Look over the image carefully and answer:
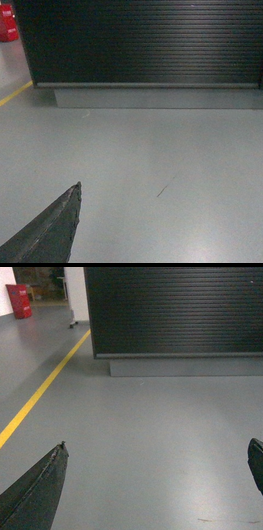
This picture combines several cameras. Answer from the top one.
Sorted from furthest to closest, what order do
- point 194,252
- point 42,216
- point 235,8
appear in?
point 235,8 > point 194,252 > point 42,216

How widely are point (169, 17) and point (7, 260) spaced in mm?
1346

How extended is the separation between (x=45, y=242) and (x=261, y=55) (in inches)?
56.42

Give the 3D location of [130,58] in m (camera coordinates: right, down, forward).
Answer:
(-0.002, -0.412, 1.383)

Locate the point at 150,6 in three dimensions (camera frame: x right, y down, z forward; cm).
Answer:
(9.8, -63.4, 122.8)

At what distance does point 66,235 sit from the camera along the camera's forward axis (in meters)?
0.09

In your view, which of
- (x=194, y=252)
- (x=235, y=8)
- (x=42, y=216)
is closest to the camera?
(x=42, y=216)

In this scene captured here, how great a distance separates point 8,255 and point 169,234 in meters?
0.75

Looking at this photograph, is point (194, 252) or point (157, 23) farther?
point (157, 23)

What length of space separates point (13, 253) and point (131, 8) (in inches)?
53.24

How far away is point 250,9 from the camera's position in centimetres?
114.3

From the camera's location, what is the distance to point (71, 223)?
0.09 m

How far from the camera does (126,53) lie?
4.504ft

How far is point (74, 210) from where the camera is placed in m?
0.09

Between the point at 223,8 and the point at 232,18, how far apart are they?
71mm

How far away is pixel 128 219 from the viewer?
80.5 centimetres

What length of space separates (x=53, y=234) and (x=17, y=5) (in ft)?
5.11

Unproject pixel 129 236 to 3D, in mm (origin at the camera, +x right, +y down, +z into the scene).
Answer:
(-6, 326, 746)

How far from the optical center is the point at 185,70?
135.9 cm

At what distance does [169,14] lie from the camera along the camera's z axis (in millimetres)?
1230

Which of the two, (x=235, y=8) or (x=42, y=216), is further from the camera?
(x=235, y=8)

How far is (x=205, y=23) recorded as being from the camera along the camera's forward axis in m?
1.22

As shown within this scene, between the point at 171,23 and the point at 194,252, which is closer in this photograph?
the point at 194,252
